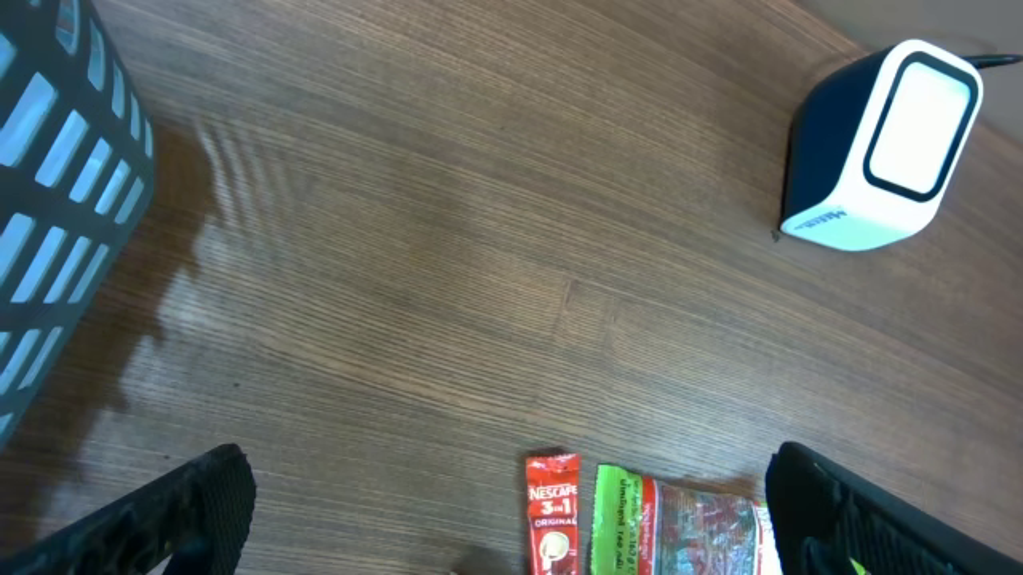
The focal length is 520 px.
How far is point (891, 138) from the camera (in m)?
0.331
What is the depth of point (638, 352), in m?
0.343
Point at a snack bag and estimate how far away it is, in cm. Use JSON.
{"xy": [673, 529], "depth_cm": 33.7}
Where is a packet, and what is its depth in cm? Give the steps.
Location: (552, 471)
Opposite edges: (528, 514), (576, 514)
Size in the image = 576 - 528 = 48 px
True size ≈ 3.0 cm
Depth = focal length · true size / size in the image = 520 · 3.0 / 48 = 32.5 cm
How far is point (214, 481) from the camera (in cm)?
8.4
